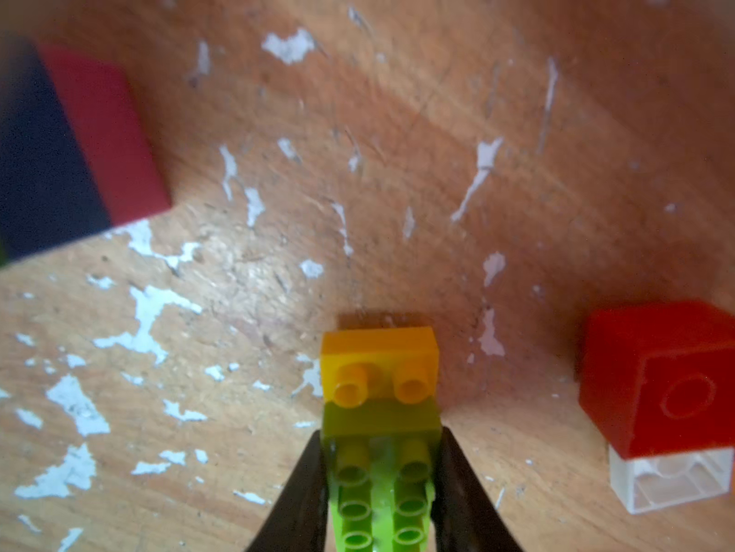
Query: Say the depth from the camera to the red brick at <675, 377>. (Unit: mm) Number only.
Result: 73
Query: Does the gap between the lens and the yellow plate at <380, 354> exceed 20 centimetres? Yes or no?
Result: No
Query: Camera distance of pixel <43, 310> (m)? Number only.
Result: 0.095
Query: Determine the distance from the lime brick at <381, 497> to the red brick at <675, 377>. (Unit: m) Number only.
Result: 0.082
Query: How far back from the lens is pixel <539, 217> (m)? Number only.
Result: 0.081
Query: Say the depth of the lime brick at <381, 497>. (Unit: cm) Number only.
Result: 9.0
